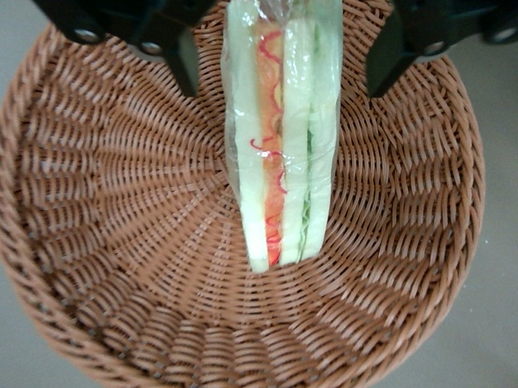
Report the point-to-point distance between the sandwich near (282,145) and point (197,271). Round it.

11cm

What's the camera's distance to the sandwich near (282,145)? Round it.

15cm

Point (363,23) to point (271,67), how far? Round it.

13cm

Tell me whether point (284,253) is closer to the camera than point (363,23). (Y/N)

Y

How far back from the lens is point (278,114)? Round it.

14cm

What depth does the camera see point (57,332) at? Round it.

16cm

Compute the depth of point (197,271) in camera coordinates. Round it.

22cm

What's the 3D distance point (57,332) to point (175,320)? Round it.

7cm

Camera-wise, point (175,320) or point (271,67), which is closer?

point (271,67)

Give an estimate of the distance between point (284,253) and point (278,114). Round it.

9cm

